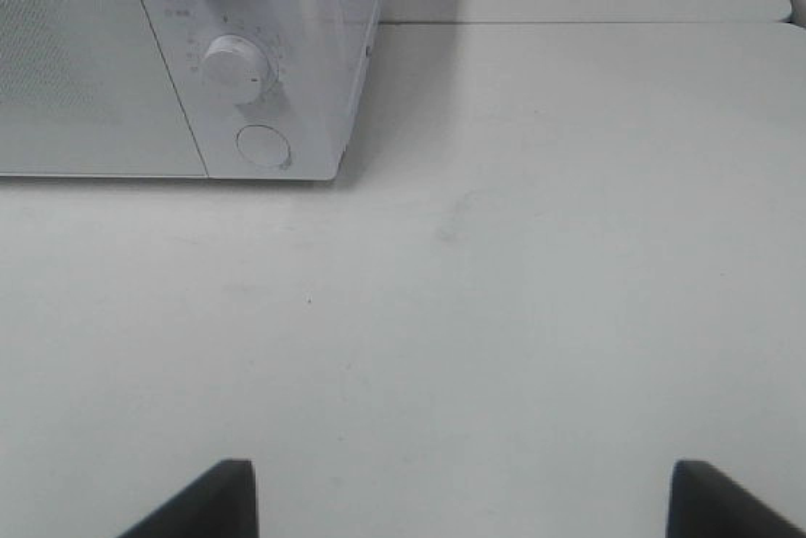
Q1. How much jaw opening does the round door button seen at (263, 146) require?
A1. About 34 mm

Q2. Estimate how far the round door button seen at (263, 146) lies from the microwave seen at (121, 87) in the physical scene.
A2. About 92 mm

